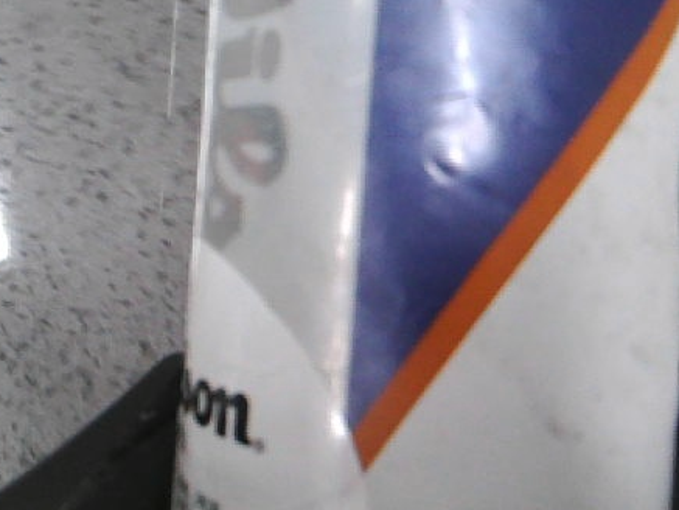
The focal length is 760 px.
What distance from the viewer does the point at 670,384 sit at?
0.10m

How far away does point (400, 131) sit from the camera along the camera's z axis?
0.284ft

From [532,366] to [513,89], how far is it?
0.104 feet

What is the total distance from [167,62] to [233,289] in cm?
11.3

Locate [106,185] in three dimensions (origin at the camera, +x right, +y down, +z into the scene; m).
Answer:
(-0.057, -0.017, 0.193)

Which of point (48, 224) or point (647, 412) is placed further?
point (48, 224)

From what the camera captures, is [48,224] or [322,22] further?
[48,224]

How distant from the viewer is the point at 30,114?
7.33 inches

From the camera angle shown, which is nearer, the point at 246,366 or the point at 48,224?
the point at 246,366

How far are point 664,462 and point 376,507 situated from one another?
3.4cm

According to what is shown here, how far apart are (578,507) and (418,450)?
20mm

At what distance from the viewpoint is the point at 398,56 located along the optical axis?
0.282ft

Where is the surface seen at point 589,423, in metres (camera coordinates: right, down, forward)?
(0.029, 0.020, 0.090)

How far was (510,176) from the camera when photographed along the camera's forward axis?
8.6 cm

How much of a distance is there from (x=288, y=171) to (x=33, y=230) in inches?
4.70

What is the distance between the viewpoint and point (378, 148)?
0.09 metres

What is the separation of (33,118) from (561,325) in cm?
14.5

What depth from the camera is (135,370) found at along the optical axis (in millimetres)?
201

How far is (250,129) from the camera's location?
0.09 metres

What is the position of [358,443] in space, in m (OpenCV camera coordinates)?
(0.002, 0.022, 0.090)

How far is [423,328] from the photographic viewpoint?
88 mm
